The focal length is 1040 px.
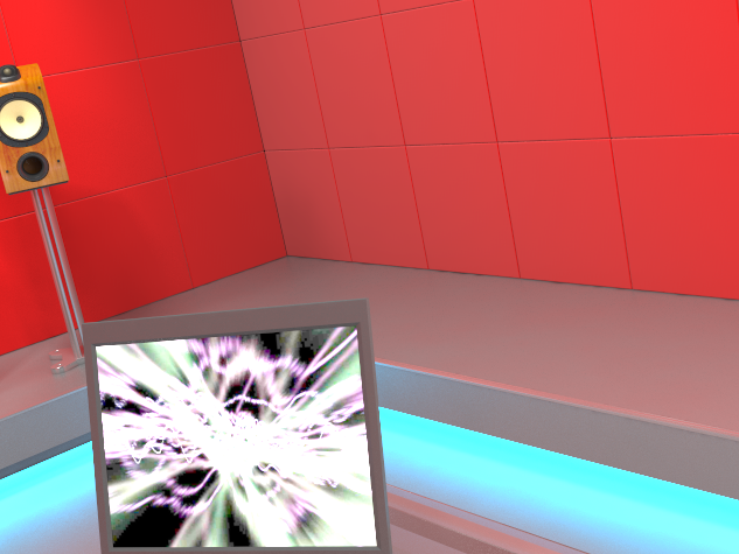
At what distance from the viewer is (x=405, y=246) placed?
164 inches

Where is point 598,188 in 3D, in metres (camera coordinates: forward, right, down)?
(3.28, 0.74, -0.29)

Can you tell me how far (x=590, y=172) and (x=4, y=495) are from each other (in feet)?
6.97

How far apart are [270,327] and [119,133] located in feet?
11.3

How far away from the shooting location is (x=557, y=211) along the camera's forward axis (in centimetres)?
345

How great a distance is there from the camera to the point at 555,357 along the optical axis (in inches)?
112

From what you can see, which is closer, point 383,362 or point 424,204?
point 383,362

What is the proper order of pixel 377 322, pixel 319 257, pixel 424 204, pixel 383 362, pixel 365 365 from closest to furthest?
pixel 365 365, pixel 383 362, pixel 377 322, pixel 424 204, pixel 319 257

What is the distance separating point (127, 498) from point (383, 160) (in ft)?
10.0

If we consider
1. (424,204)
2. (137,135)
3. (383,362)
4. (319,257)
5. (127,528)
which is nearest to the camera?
(127,528)

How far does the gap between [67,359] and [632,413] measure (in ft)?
7.12

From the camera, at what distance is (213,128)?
4.58 m

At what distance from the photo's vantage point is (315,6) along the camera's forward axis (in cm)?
414

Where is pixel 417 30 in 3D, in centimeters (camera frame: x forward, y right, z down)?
(372, 17, -89)

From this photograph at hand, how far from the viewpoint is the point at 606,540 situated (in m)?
2.35

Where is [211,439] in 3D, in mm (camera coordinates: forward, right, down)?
(1098, -163, 168)

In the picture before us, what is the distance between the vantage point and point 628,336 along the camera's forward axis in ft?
9.48

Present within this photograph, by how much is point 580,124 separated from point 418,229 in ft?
3.22

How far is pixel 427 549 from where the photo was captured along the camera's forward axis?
3.61 feet

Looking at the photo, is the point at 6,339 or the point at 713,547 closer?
the point at 713,547

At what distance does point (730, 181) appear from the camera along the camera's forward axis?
2.89 m

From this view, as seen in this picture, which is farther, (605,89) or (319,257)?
(319,257)

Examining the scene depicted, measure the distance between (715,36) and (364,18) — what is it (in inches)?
60.5
